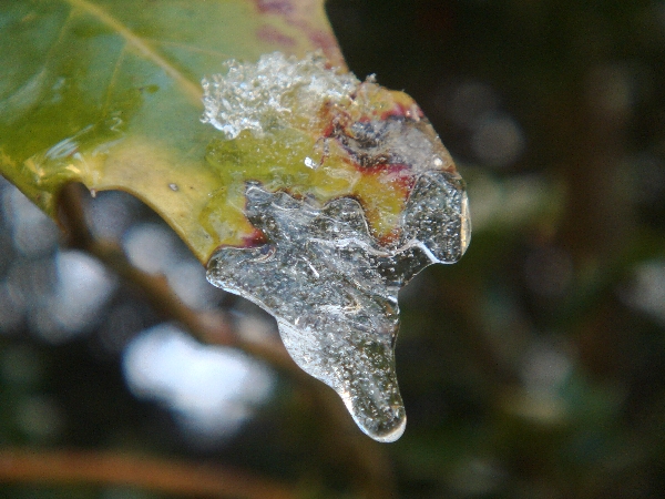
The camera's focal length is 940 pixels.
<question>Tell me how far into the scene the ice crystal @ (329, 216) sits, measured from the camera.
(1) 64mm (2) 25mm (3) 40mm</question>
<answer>1</answer>
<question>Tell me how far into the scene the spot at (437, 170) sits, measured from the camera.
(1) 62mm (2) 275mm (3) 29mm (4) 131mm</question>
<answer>1</answer>
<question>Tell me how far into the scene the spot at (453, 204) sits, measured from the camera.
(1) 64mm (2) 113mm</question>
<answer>1</answer>
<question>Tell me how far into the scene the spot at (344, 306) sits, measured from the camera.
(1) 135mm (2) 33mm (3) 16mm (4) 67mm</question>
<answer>4</answer>
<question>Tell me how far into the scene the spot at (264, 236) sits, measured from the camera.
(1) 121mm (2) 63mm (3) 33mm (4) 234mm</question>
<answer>2</answer>
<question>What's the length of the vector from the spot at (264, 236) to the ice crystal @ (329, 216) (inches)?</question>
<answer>0.2in</answer>
